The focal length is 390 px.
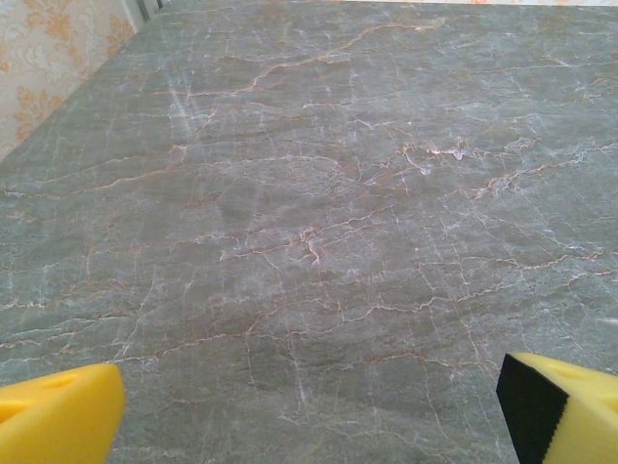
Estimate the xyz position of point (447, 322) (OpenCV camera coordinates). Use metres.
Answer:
(0.060, 0.039, 0.166)

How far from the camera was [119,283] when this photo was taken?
0.19 meters

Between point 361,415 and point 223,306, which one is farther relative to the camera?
point 223,306

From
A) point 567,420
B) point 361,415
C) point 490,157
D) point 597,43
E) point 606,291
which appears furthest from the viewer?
point 597,43

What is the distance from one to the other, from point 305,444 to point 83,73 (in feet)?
1.31

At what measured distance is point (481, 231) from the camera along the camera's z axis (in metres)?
0.20

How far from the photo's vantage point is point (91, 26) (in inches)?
14.93

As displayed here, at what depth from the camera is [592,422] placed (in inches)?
2.56

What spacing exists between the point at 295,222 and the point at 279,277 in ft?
0.12

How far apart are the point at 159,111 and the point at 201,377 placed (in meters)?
0.20

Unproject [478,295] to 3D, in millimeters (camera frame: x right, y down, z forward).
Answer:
(77, 29, 173)

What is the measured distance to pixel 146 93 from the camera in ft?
0.98

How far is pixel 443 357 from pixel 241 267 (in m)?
0.10

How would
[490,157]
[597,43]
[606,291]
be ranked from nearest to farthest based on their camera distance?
[606,291], [490,157], [597,43]

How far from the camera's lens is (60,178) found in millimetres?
242

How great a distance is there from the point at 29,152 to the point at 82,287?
13.4 centimetres

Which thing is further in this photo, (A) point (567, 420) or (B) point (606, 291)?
(B) point (606, 291)

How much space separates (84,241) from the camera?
20.8cm

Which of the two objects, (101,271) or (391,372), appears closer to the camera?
(391,372)

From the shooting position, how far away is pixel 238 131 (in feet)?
0.85

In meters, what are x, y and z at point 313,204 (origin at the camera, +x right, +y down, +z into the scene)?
(0.003, -0.015, 0.214)

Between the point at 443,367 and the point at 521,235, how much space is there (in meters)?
0.08

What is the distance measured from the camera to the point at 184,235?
206 mm
